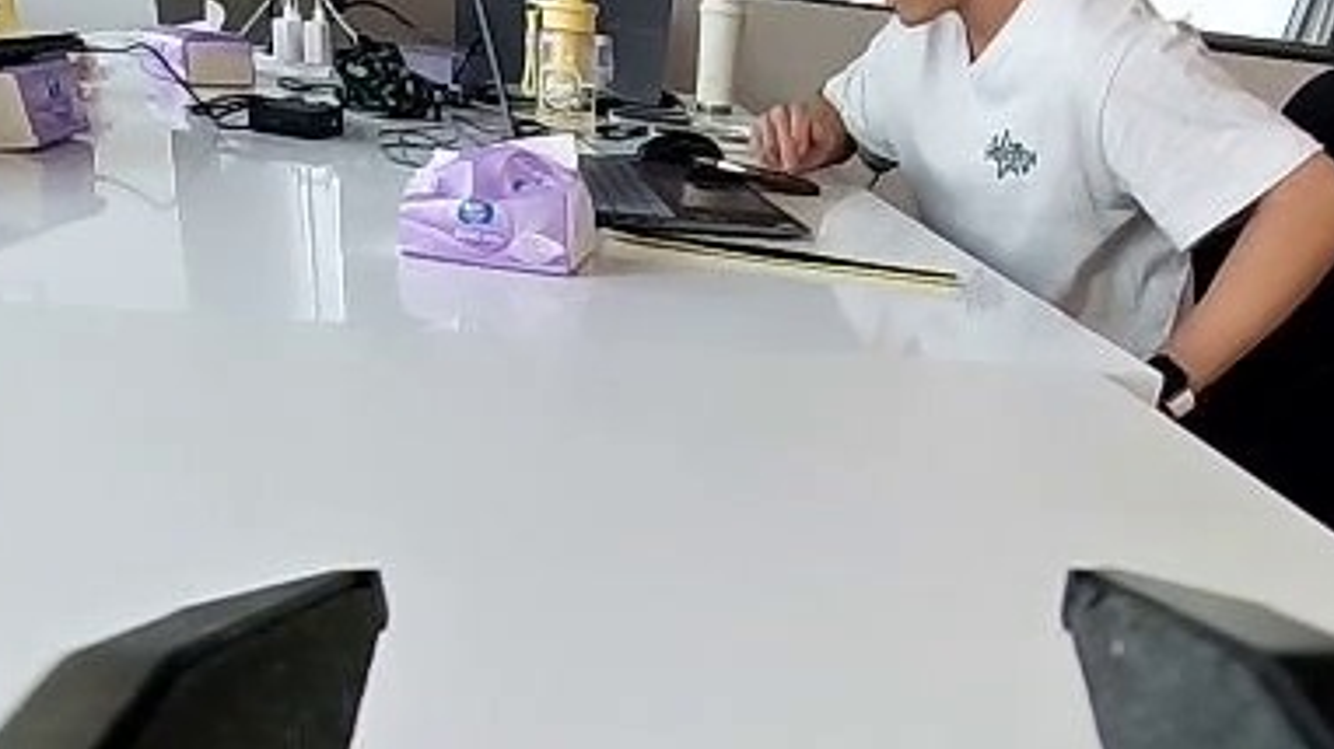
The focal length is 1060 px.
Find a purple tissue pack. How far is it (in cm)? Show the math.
Pixel: (495, 208)
Edge pixels: (400, 206), (589, 206)
Apparent span = 589 - 400 = 189 px
Physical span ≈ 12.4 cm
Distance from the camera = focal length * physical span / apparent span = 1060 * 12.4 / 189 = 69.5 cm
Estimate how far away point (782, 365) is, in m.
0.572
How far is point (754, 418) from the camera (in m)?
0.500
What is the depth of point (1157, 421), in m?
0.559
